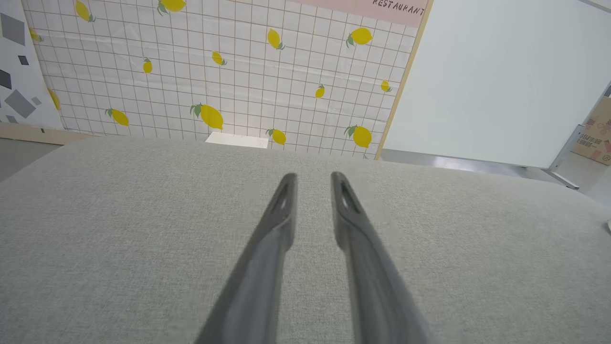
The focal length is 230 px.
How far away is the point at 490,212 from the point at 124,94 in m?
1.079

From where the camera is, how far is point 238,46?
0.745 m

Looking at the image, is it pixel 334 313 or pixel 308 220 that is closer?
pixel 334 313

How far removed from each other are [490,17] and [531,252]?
3.342ft

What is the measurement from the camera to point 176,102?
2.726 ft

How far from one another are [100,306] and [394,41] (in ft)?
2.982

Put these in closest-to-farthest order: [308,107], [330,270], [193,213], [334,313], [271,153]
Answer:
[334,313] < [330,270] < [193,213] < [271,153] < [308,107]

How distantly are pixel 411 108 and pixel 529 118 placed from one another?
64.5cm

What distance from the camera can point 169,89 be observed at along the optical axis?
0.804 metres

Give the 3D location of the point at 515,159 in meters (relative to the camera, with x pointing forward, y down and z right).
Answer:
(1.256, -0.019, 1.184)

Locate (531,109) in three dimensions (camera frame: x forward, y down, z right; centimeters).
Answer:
(109.5, -26.7, 112.0)

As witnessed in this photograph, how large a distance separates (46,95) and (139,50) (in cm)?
42.6

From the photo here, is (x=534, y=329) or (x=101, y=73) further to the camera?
(x=101, y=73)

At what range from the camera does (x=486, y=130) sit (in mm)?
1144

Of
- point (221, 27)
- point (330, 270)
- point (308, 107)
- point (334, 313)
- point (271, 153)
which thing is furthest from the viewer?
point (308, 107)

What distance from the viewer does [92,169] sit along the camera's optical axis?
295 mm

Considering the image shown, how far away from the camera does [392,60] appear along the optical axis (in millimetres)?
793

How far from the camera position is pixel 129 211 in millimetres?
239

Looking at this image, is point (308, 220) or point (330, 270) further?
point (308, 220)

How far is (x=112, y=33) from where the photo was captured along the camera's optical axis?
27.55 inches

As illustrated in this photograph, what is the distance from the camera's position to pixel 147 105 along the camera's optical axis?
0.832m

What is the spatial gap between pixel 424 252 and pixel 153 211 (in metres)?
0.294

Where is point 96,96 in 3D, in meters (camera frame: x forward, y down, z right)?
(0.803, -0.241, -0.748)
